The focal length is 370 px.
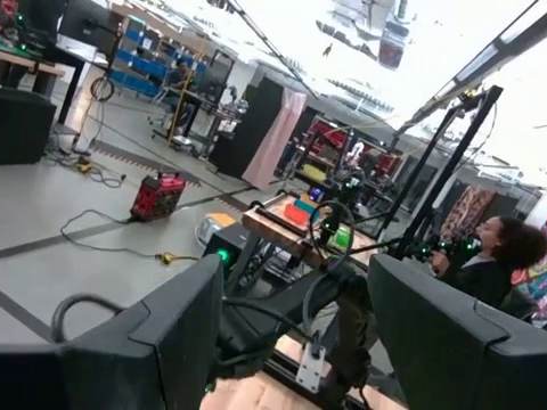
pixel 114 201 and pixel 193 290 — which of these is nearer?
pixel 193 290

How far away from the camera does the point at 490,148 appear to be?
4.864 m

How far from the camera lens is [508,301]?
2048 millimetres

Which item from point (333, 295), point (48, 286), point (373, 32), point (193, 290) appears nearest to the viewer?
point (193, 290)

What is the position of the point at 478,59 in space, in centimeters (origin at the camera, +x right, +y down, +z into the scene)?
(159.5, -113.4, 289.2)

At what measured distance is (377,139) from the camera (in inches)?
206.60

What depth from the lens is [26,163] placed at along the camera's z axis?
3259 mm

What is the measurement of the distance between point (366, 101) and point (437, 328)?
17.796 ft

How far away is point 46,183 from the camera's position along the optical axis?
3131 millimetres

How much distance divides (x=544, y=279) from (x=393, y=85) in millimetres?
2894

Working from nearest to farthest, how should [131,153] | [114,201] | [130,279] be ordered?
[130,279] < [114,201] < [131,153]

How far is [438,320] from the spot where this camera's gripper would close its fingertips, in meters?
0.045

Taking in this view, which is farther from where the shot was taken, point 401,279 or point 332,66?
point 332,66

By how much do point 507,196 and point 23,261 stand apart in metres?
5.417

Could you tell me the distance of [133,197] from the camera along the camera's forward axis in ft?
12.221

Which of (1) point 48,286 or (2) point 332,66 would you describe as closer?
(1) point 48,286

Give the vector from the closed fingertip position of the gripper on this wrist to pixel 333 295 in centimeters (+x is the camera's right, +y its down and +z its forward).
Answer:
(7.2, 10.1, 38.3)

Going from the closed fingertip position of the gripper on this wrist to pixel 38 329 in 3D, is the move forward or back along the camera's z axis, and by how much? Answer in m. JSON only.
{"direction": "forward", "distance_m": 1.612}

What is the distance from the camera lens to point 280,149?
5737mm

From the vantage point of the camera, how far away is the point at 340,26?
4867mm

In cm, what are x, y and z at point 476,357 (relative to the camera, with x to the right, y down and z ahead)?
(3.4, 2.5, 6.1)

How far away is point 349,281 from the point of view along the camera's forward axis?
1.684 feet

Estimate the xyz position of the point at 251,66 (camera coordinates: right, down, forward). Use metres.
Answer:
(-0.335, -2.069, 5.515)

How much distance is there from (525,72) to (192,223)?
12.780 ft

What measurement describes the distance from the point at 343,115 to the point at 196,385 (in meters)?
5.484

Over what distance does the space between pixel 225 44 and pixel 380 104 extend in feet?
7.924

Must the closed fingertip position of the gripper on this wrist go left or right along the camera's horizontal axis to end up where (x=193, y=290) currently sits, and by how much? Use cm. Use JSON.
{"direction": "left", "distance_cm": 2.5}
